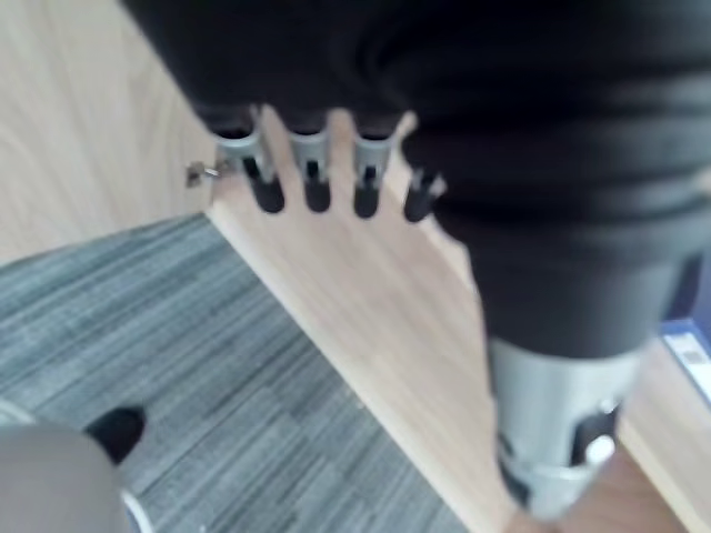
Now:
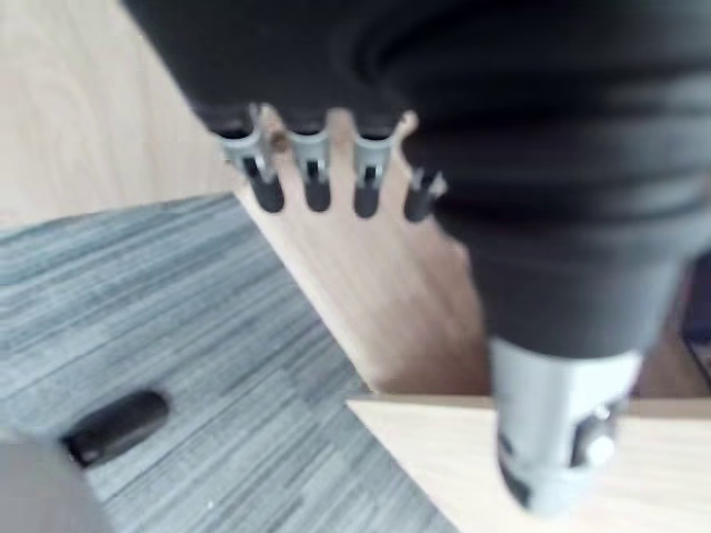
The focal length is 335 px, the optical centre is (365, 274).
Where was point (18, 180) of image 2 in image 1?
out of view
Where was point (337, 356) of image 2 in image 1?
[321, 367]
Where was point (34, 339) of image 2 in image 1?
[11, 379]
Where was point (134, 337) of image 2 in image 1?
[111, 368]
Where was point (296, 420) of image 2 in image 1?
[284, 435]
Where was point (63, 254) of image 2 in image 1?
[33, 292]
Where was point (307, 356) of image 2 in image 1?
[291, 370]
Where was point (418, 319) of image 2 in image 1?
[402, 322]
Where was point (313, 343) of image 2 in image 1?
[297, 356]
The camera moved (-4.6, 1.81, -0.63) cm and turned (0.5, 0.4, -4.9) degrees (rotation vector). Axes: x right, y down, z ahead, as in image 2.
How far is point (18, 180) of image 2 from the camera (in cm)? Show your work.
Match in image 1: out of view, so can't triangulate
Estimated depth ≈ 33.8 cm
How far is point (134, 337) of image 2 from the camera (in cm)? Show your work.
Match in image 1: (111, 368)
Lens distortion: small
Without the rotation = (111, 368) rotated by (-0.5, -0.4, 4.9) degrees = (99, 349)
Parallax in x = 99 − 134 = -35 px
Pixels from centre = 99 − 365 = -266 px
Depth = (focal length × move right − pixels from centre × move ahead) ÷ parallax = (335 × (-4.6) − (-266) × (-0.63)) ÷ (-35) = (-1541 − 167.58) ÷ (-35) = -1708.58 ÷ (-35) = 48.8 cm
